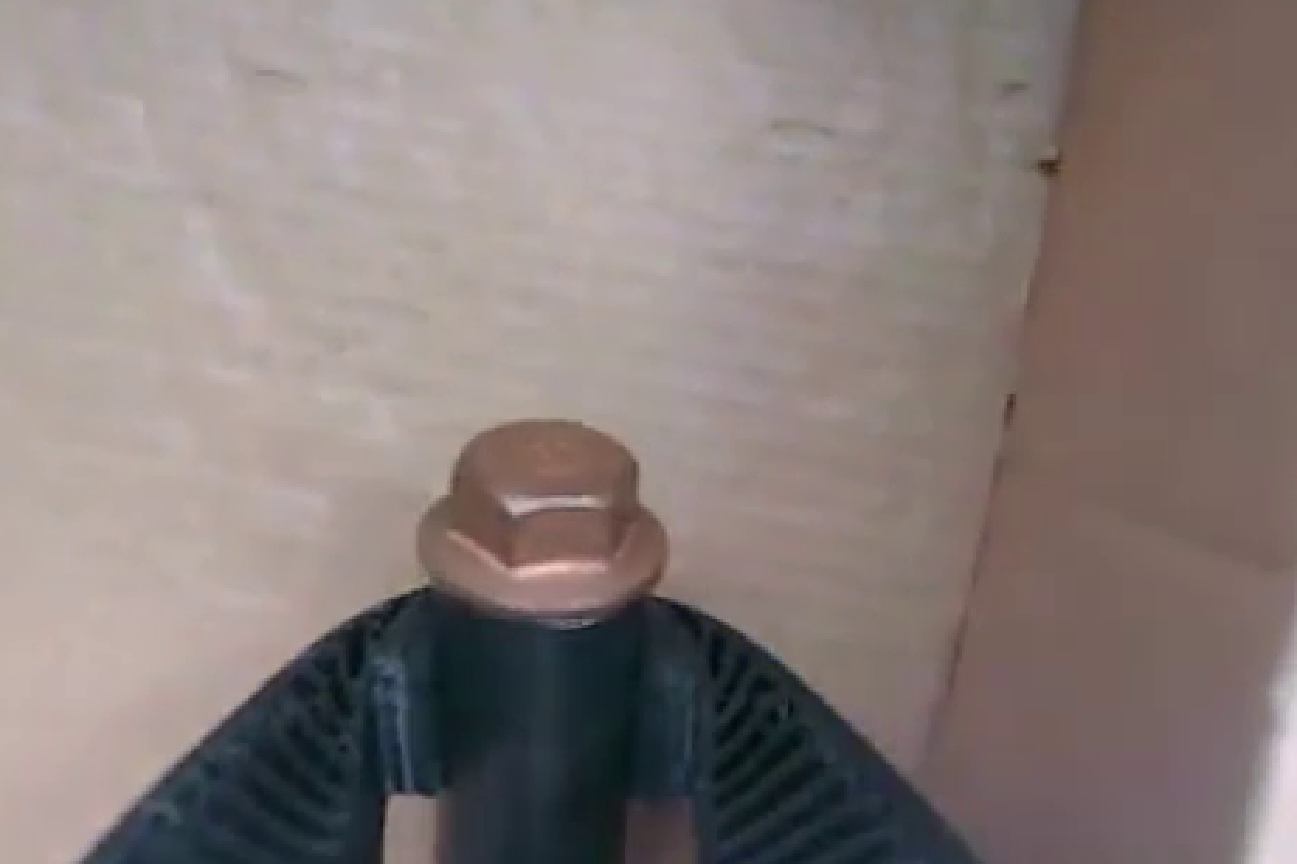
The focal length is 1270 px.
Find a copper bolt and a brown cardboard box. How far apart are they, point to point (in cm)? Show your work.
Copper bolt: at (544, 536), depth ≈ 10.7 cm
Brown cardboard box: at (288, 99), depth ≈ 14.3 cm
Offset across the image ≈ 5.4 cm
Depth offset = 14.3 − 10.7 = 3.6 cm
Distance = √(offset across the image² + depth offset²) = √(5.4² + 3.6²) = 6.5 cm
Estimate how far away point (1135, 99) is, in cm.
11.5
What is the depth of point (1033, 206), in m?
0.138
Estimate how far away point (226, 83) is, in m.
0.143
